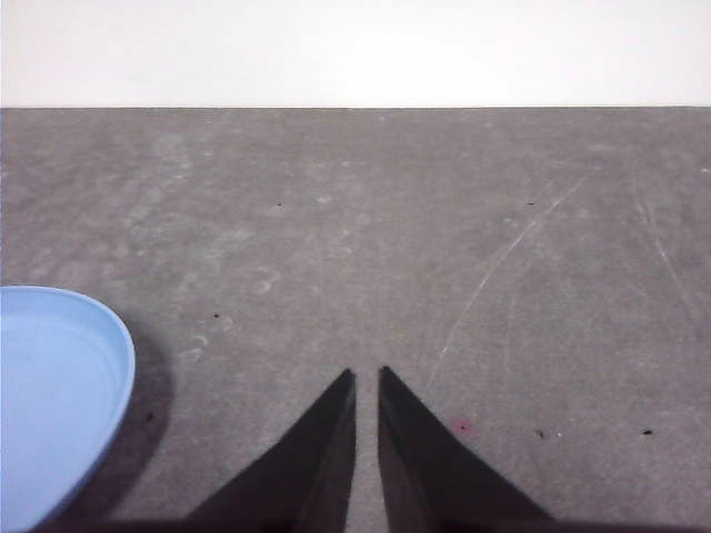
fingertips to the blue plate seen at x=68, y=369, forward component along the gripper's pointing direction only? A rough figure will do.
13 cm.
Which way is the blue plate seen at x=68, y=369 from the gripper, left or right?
Left.
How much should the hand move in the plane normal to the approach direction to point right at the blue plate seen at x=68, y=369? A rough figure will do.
16 cm to the left, then 8 cm down.
